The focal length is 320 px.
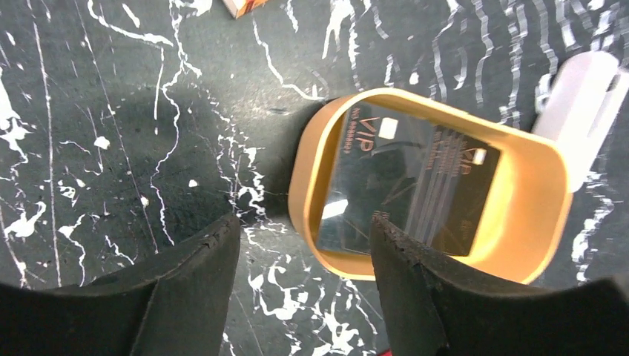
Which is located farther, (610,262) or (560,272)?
(610,262)

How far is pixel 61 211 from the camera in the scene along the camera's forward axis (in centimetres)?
16.1

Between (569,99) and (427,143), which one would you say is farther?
(569,99)

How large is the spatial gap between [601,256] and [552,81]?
191 mm

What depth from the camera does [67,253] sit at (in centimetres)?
16.5

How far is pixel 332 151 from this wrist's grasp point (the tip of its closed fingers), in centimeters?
4.4

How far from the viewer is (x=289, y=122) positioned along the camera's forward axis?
7.51 inches

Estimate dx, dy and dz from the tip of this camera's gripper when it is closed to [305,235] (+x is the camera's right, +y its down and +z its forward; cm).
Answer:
(0.0, 1.2, 2.4)

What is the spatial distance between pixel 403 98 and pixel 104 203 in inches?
6.43

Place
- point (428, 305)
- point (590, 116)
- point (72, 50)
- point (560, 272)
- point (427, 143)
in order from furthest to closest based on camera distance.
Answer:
point (560, 272) → point (590, 116) → point (427, 143) → point (72, 50) → point (428, 305)

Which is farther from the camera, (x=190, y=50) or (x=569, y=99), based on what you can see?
(x=569, y=99)

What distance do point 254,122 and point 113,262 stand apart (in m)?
0.109

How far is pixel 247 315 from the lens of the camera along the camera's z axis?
0.204 metres

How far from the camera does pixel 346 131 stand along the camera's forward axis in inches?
6.77

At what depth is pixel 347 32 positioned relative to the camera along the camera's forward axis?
0.192 m

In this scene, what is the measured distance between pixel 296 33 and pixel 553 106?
8.02 inches

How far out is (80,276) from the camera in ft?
0.555

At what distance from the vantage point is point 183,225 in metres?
0.182

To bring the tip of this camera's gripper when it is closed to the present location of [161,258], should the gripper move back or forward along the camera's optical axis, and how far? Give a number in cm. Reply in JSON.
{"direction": "back", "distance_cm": 5.9}

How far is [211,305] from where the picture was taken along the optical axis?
106 mm

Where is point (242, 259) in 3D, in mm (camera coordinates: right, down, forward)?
(-40, 48, 196)

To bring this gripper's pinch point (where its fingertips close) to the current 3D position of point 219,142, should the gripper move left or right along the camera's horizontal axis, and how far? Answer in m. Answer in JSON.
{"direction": "left", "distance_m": 0.048}

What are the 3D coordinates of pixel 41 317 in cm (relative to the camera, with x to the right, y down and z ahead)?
(-3.6, 1.9, 4.3)

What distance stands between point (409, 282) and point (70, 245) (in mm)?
170

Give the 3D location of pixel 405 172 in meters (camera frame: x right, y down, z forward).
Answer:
(0.057, -0.005, 0.189)

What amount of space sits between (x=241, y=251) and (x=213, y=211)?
30mm

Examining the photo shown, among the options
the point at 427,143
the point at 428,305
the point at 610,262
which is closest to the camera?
the point at 428,305
